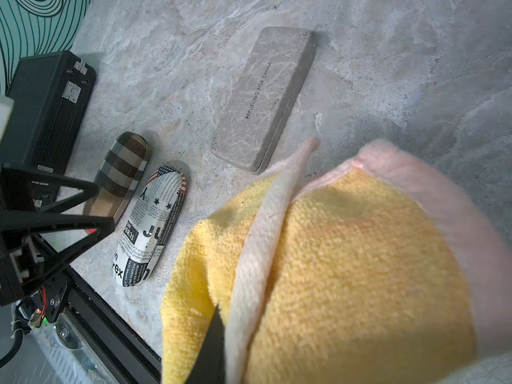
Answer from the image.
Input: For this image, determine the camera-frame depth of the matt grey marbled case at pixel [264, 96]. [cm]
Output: Maybe 24.9 cm.
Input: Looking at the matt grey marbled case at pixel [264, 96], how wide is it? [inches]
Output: Around 2.8 in, I'd say.
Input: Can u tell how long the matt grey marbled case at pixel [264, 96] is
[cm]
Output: Roughly 16.5 cm at its longest.
